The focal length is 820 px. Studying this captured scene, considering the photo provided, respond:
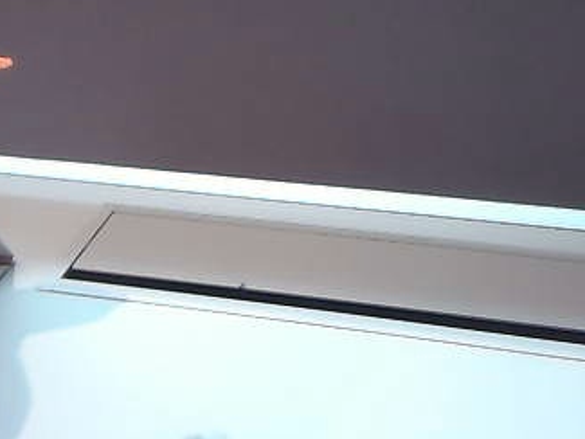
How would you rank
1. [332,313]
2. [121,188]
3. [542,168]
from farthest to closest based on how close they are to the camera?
[121,188] > [542,168] > [332,313]

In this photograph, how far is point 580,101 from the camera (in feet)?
1.825

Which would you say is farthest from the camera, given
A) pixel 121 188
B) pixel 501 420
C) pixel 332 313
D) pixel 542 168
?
pixel 121 188

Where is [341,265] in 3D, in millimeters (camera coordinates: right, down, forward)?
(33, 31, 566)

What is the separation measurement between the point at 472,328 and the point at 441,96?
0.163 meters

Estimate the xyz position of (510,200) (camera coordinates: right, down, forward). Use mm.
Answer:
(157, -14, 603)

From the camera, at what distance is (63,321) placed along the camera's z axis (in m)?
0.507

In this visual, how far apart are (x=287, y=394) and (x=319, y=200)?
20.8 centimetres

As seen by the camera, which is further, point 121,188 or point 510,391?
point 121,188

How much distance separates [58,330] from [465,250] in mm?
280

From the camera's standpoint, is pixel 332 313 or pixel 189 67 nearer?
pixel 332 313

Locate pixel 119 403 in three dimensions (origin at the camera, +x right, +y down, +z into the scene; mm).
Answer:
(-93, 99, 446)

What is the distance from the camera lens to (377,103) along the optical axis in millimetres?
580

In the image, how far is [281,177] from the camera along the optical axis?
0.625m

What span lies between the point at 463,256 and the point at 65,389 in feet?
0.921

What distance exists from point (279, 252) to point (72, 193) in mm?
189

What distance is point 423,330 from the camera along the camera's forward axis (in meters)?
0.507

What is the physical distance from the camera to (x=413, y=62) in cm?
56.0

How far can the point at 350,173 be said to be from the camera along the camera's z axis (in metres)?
0.613

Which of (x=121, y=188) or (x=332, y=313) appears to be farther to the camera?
(x=121, y=188)

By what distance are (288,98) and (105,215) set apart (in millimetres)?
167

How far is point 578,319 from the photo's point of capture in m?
0.518

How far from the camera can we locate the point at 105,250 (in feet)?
1.891
